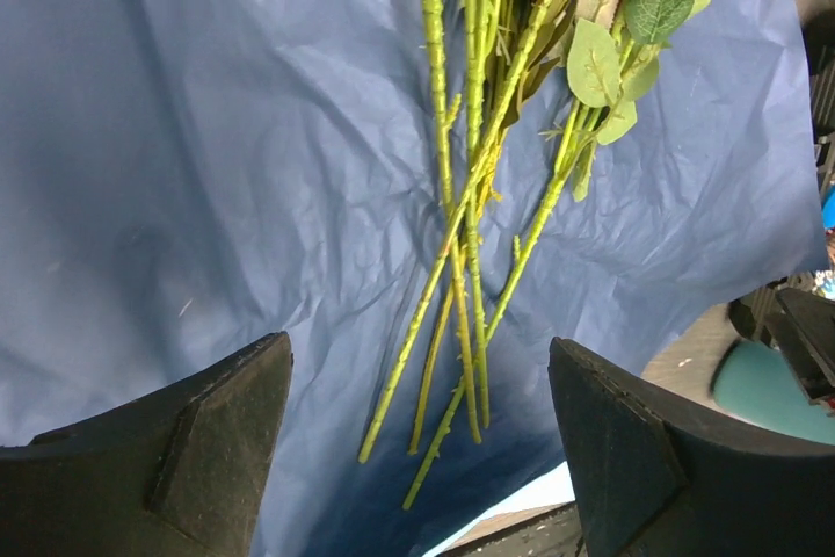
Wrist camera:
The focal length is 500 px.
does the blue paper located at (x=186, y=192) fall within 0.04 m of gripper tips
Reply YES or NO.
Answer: NO
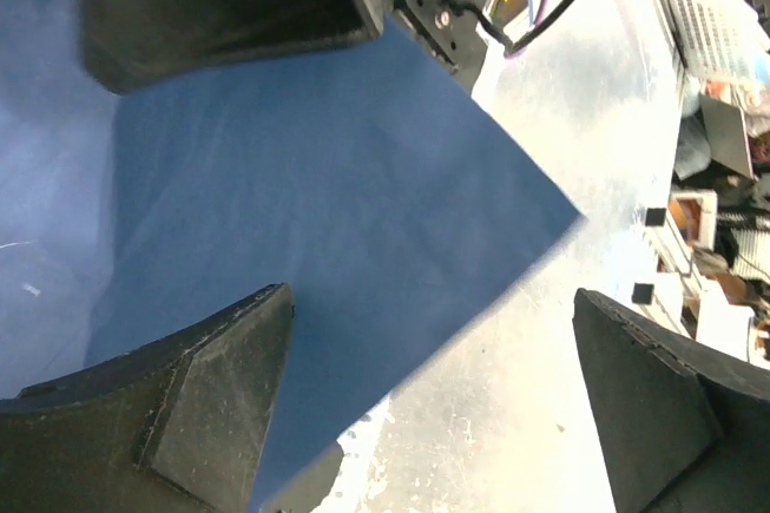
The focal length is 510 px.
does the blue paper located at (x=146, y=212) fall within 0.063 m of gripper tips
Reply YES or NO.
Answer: NO
